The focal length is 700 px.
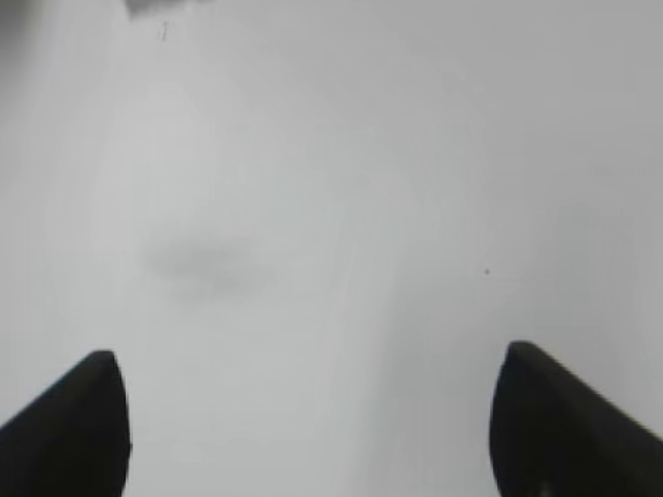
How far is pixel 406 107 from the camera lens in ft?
1.13

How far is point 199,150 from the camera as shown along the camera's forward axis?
1.142ft

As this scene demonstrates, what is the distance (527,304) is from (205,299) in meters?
0.16

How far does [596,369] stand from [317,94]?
0.19 m

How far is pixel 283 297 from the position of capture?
13.86 inches

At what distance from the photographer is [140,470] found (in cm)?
35.9

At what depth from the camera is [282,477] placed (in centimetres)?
35.8

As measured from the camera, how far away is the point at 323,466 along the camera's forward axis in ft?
1.17

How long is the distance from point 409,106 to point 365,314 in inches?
4.15

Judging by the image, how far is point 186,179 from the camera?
349mm

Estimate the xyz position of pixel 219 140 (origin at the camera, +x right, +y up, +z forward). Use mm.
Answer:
(-56, 54, 348)

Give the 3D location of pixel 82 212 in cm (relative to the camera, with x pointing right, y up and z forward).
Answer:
(-12.5, 1.8, 35.1)

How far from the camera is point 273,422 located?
1.168 feet

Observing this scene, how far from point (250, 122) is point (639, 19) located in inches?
7.55

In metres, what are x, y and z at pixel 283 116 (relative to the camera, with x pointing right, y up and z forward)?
(-0.024, 0.065, 0.346)

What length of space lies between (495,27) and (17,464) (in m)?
0.31

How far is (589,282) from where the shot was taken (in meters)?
0.35

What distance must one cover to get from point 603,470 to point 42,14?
0.34 metres
